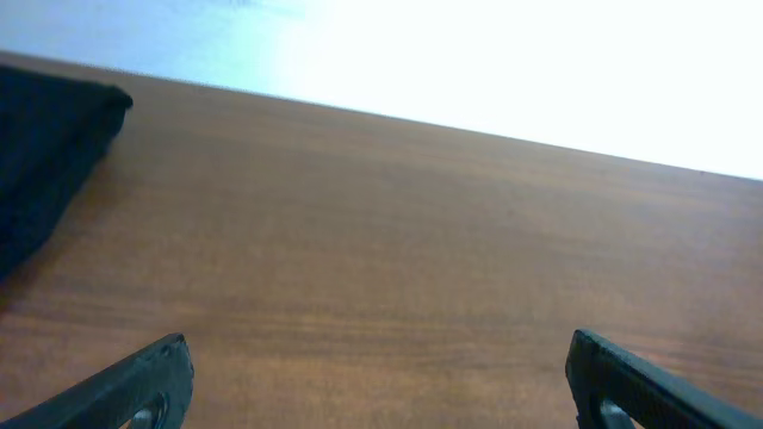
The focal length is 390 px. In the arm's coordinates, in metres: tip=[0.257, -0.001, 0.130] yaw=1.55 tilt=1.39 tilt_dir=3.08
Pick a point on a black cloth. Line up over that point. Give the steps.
Black cloth: pixel (62, 113)
Spot straight below the gripper: below the picture
Error right in the picture ≈ -0.253 m
Error up in the picture ≈ 0.250 m
Picture right, in the arm's axes = (cos(yaw), sin(yaw)) = (cos(1.55), sin(1.55)) = (0.021, 1.000)
Picture up, in the arm's axes = (-sin(yaw), cos(yaw)) = (-1.000, 0.021)
Move = error right × picture right + error up × picture up = -0.253 × (0.021, 1.000) + 0.250 × (-1.000, 0.021) = (-0.255, -0.248) m
New position = tip + move = (0.257, -0.001) + (-0.255, -0.248) = (0.002, -0.249) m
Length of the move = √((-0.255)² + (-0.248)²) = 0.356 m
Lined up before moving (within 0.02 m)? 0.356 ≥ 0.02, so no
